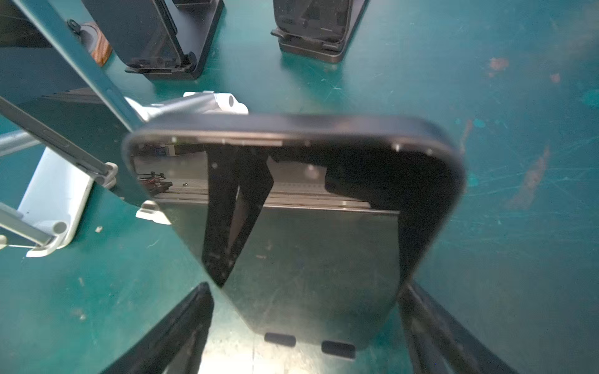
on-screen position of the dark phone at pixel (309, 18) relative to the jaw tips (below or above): above
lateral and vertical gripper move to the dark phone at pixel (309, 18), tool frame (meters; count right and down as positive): (0.008, -0.125)
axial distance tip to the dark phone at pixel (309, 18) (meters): 0.165
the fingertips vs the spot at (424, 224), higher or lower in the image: lower
